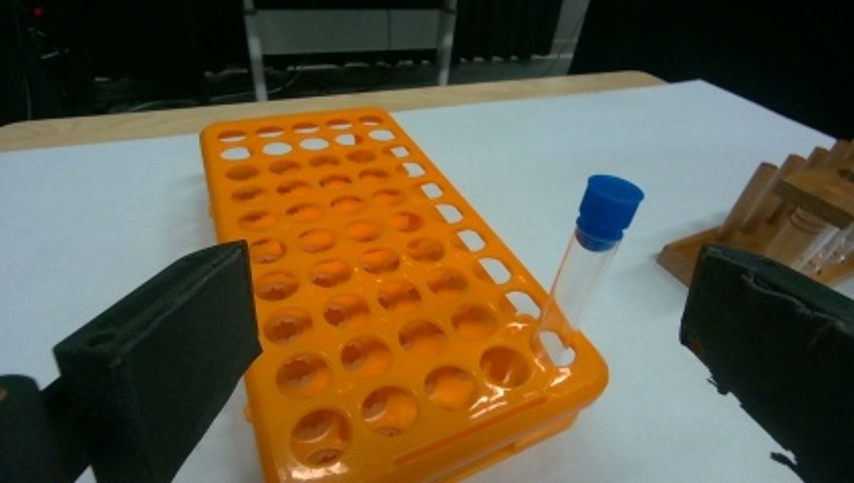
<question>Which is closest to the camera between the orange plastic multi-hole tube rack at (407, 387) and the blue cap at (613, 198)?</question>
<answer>That would be the blue cap.</answer>
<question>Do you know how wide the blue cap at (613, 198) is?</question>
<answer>My estimate is 1.5 cm.</answer>
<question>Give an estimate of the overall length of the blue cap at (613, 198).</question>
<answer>2.3 cm.</answer>
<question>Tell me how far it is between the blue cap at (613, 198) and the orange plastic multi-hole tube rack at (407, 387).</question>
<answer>About 9.0 cm apart.</answer>
